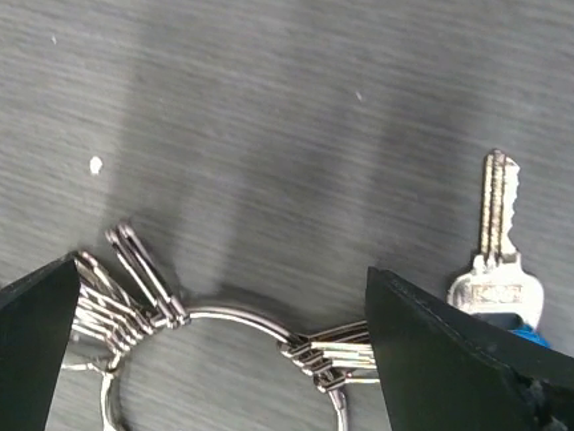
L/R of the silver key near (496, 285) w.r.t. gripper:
Right.
